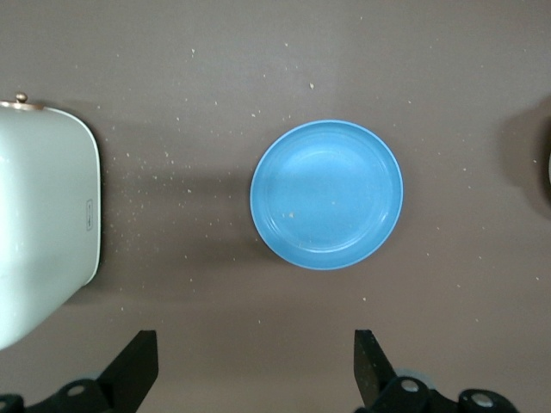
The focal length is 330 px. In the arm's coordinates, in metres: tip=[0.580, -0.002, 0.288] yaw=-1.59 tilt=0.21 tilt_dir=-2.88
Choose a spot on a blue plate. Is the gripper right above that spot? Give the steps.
Blue plate: at (327, 195)
Where the gripper would land: (257, 198)
Offset right in the picture ≈ 0.093 m
Offset up in the picture ≈ -0.002 m
Picture right, in the arm's axes = (cos(yaw), sin(yaw)) = (cos(-1.59), sin(-1.59)) = (-0.019, -1.000)
Picture up, in the arm's axes = (-sin(yaw), cos(yaw)) = (1.000, -0.019)
Move = offset right · picture right + offset up · picture up = 0.093 · (-0.019, -1.000) + (-0.002) · (1.000, -0.019) = (-0.004, -0.093) m
New position = tip + move = (0.580, -0.002) + (-0.004, -0.093) = (0.576, -0.095) m
Distance to move = √((-0.004)² + (-0.093)²) = 0.093 m
Lined up (within 0.02 m)? 0.093 ≥ 0.02, so no
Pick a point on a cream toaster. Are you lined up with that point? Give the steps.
Cream toaster: at (43, 215)
Where the gripper would land: (257, 198)
Offset right in the picture ≈ -0.198 m
Offset up in the picture ≈ 0.018 m (measured in the arm's xy plane; from this camera angle, the point appears below the landing spot)
Picture right, in the arm's axes = (cos(yaw), sin(yaw)) = (cos(-1.59), sin(-1.59)) = (-0.019, -1.000)
Picture up, in the arm's axes = (-sin(yaw), cos(yaw)) = (1.000, -0.019)
Move = offset right · picture right + offset up · picture up = -0.198 · (-0.019, -1.000) + 0.018 · (1.000, -0.019) = (0.022, 0.198) m
New position = tip + move = (0.580, -0.002) + (0.022, 0.198) = (0.602, 0.196) m
Distance to move = √(0.022² + 0.198²) = 0.199 m
Lined up (within 0.02 m)? 0.199 ≥ 0.02, so no
